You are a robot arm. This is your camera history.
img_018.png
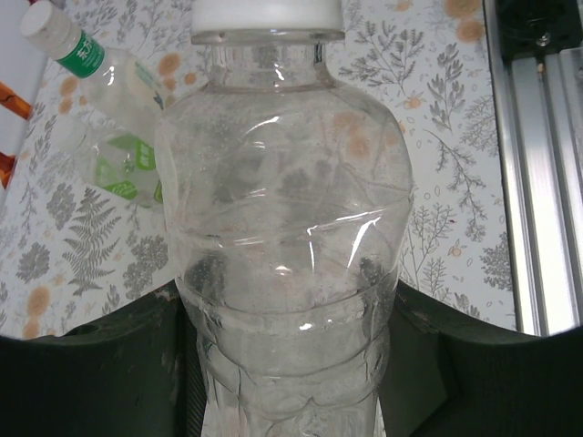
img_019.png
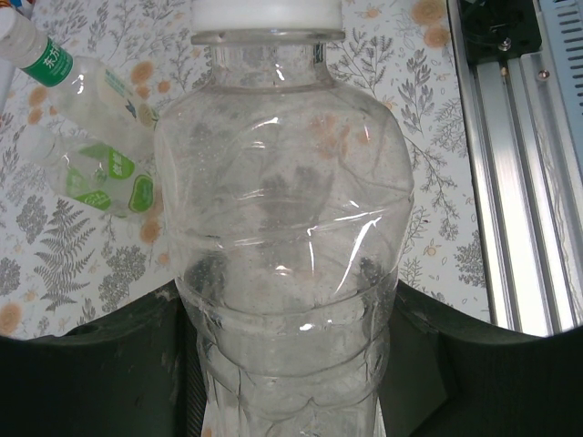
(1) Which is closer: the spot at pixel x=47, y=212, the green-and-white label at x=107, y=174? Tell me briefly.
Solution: the green-and-white label at x=107, y=174
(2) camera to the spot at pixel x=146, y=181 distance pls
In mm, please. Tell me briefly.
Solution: The spot at pixel x=146, y=181 sits about 418 millimeters away.
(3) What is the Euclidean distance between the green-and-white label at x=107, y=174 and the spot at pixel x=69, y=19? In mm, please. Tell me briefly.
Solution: Somewhere around 449 millimeters.
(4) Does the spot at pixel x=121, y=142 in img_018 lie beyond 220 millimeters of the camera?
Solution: Yes
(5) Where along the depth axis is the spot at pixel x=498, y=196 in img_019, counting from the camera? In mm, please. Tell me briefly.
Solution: Around 344 millimeters.
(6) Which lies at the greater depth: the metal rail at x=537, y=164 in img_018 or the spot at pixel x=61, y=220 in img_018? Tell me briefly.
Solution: The spot at pixel x=61, y=220 in img_018 is further away.
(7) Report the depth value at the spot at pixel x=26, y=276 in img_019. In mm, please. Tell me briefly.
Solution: About 479 millimeters from the camera.
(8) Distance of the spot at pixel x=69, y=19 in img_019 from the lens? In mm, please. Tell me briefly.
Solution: 623 millimeters from the camera.
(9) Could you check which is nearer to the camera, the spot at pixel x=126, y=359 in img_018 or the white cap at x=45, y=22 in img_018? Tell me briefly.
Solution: The spot at pixel x=126, y=359 in img_018 is closer to the camera.
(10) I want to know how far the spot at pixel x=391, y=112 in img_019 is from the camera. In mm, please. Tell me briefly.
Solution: Maybe 398 millimeters.
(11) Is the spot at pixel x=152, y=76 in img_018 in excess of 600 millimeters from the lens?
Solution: No
